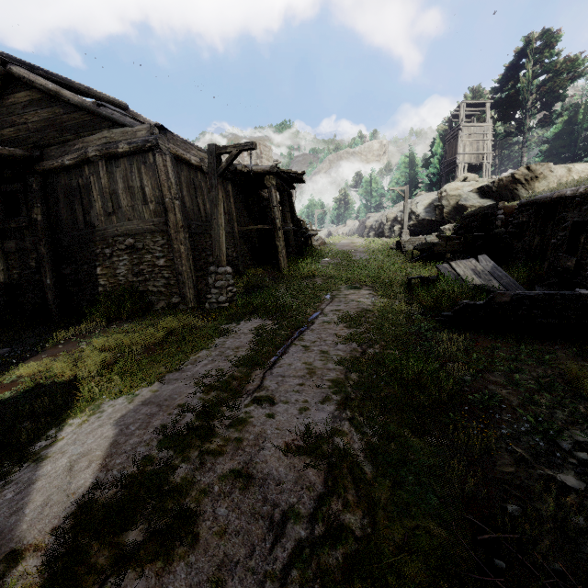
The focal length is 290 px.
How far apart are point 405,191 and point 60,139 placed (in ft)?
73.9

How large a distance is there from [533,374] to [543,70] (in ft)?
137

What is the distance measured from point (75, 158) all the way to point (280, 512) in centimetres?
1165

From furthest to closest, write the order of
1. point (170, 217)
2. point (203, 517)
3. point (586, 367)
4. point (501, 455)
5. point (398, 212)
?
1. point (398, 212)
2. point (170, 217)
3. point (586, 367)
4. point (501, 455)
5. point (203, 517)

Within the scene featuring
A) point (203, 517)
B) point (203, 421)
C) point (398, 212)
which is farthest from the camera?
point (398, 212)

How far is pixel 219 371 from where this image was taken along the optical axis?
16.1ft

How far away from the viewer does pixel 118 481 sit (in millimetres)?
2812

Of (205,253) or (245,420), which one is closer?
(245,420)

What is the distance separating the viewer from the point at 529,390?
4.11m

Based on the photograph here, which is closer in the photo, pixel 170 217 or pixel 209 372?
pixel 209 372

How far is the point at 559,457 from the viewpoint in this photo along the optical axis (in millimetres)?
2998

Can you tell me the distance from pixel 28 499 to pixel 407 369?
4564 mm

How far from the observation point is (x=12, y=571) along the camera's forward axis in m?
2.13

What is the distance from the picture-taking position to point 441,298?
762 cm

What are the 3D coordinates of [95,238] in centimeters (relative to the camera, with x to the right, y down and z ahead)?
(-662, -185, 979)

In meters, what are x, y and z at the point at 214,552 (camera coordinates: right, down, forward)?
(-0.59, 1.91, 2.18)

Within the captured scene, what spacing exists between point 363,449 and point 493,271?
7.73 m

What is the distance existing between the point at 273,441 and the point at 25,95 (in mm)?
13326

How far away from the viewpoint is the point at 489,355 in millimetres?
5051

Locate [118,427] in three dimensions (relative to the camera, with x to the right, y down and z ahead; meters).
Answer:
(-2.16, 1.64, 3.61)

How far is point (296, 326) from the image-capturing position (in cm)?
669

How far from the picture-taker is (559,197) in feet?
28.1

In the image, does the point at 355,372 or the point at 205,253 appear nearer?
the point at 355,372
